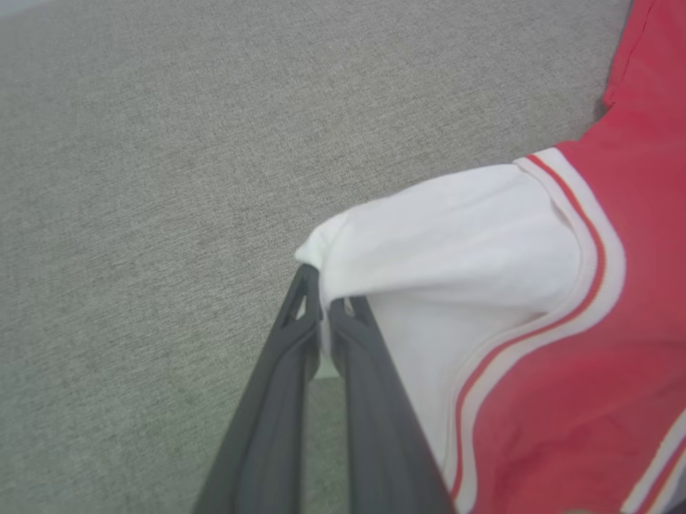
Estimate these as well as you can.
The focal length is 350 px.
(1) Guess how far point x=436, y=414 is from the lens. Report lengths in centimetres. Reply in plain English.
Solution: Roughly 12.7 cm from the viewpoint.
(2) Depth estimate for point x=66, y=252, please. Report lengths in centimetres. Reply in plain English.
Solution: Depth: 16.5 cm.
(3) Compared with point x=227, y=24, is point x=148, y=321 closer to the camera?
Solution: yep
(4) For point x=126, y=302 and point x=288, y=117, which is farther from the camera? Reply in plain English.
Solution: It would be point x=288, y=117.
